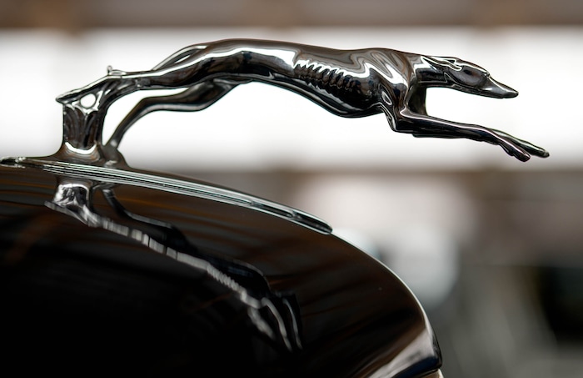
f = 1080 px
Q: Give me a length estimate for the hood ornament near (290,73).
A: It measures roughly 19.5 cm.
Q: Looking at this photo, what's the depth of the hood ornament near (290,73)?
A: It's 46.2 cm away.
